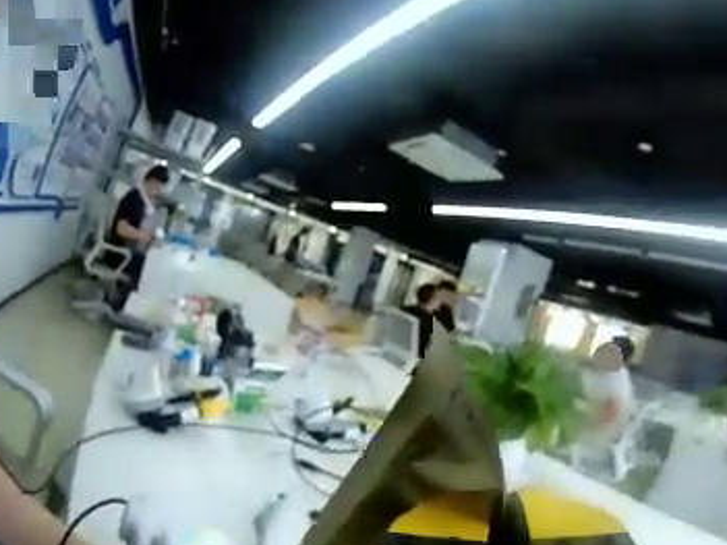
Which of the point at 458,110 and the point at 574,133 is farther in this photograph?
the point at 458,110

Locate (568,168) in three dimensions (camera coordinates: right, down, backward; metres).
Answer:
(1.876, -1.005, -3.737)

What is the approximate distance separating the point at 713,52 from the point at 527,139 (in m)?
2.008

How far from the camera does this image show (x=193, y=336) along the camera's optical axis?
92.3cm

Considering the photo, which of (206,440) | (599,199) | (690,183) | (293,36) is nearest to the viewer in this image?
(206,440)

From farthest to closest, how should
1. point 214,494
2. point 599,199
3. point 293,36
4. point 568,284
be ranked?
point 568,284 > point 599,199 > point 293,36 > point 214,494

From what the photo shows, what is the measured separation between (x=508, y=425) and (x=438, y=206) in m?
4.405

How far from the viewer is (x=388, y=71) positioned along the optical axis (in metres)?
3.479

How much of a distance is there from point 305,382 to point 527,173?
12.257 feet

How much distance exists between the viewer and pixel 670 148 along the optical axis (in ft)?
8.664

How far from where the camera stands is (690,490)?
859 mm

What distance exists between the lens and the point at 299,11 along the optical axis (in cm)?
302.8

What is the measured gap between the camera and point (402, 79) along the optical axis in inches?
138.66

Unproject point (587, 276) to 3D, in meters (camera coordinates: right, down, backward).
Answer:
(2.585, 0.036, -4.659)

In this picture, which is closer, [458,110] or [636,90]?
[636,90]

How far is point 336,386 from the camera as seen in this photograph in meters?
1.317

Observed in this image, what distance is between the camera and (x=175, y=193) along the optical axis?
5461mm

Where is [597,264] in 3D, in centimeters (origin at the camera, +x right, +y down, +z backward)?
(271.6, -11.6, -463.7)

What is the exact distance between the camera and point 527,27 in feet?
7.533

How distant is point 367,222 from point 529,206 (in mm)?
1902

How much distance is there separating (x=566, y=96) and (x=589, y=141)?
1.925ft

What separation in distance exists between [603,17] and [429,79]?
1.648m
